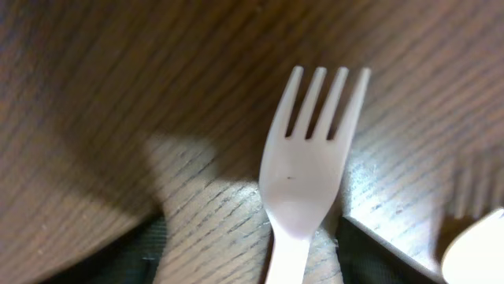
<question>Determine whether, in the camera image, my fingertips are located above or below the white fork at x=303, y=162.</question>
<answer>below</answer>
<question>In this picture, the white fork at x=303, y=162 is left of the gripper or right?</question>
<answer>right</answer>
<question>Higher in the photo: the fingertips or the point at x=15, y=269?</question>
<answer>the fingertips</answer>
